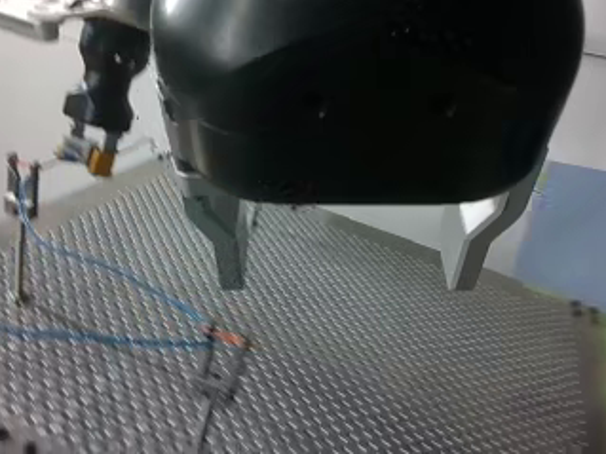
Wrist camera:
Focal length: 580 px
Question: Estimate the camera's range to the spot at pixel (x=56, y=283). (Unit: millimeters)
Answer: 664 millimeters

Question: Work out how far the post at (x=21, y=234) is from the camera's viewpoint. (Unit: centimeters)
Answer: 59 centimeters

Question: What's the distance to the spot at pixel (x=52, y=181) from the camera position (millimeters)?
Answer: 1816 millimeters

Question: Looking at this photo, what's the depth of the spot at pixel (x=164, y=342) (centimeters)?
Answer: 60 centimeters

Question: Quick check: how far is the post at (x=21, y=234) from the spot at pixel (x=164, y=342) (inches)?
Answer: 7 inches

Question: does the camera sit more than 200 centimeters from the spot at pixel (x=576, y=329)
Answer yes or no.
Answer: No

